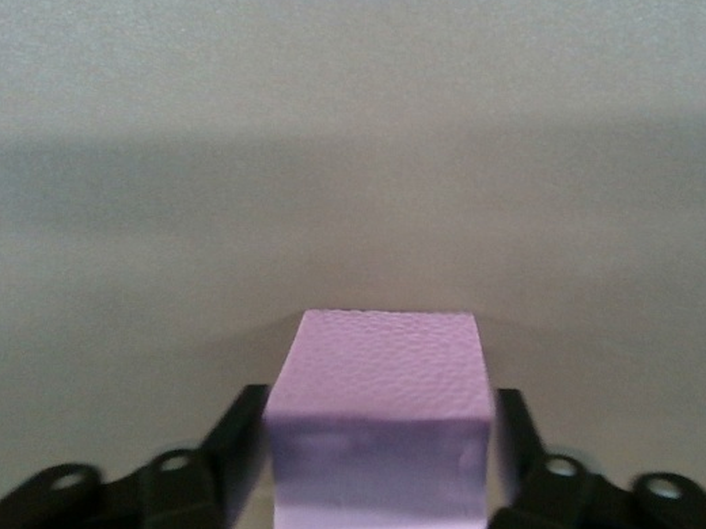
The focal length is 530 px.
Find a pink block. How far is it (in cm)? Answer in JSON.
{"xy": [383, 369], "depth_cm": 14.8}
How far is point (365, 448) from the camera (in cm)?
13.1
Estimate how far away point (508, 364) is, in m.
0.189
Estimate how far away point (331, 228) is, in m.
0.174
